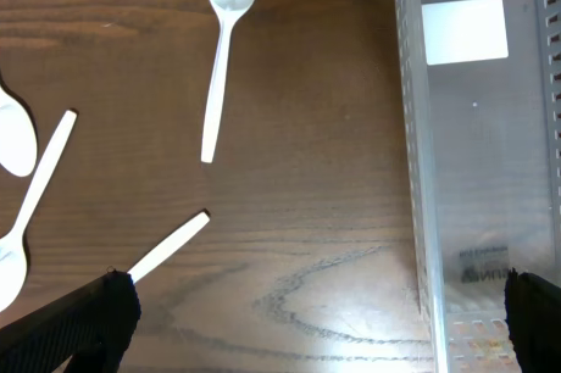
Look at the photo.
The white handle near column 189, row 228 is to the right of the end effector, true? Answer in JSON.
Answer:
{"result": false}
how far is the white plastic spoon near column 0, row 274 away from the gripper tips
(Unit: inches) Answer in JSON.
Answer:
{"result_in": 12.6}
